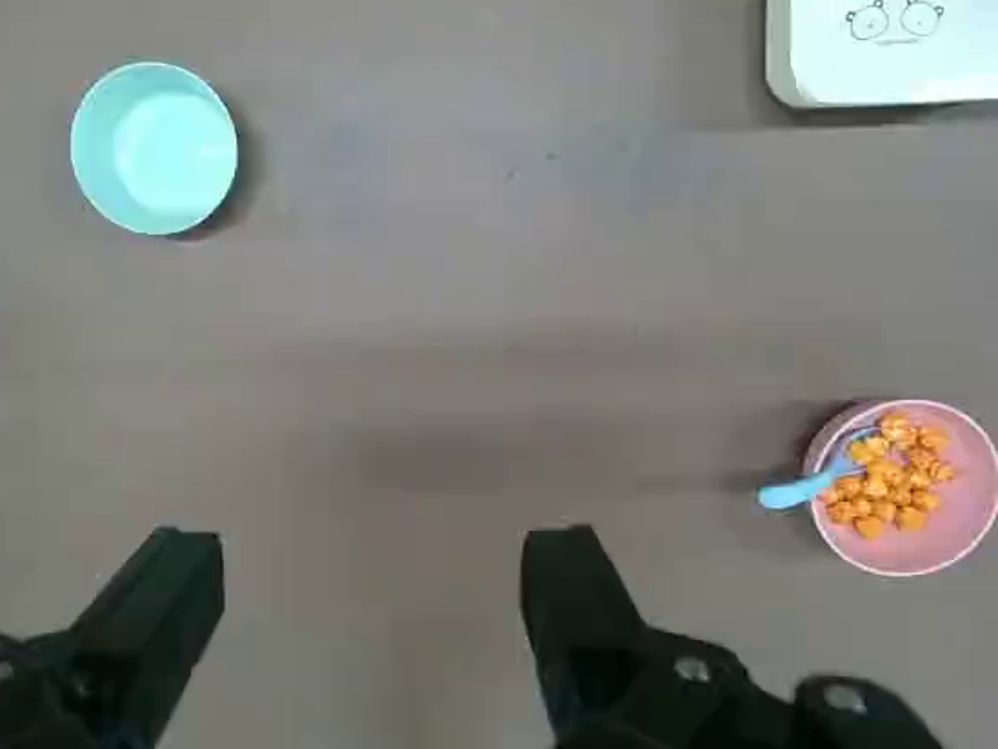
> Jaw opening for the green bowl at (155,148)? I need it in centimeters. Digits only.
11.9
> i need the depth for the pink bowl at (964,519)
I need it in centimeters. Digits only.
51.8
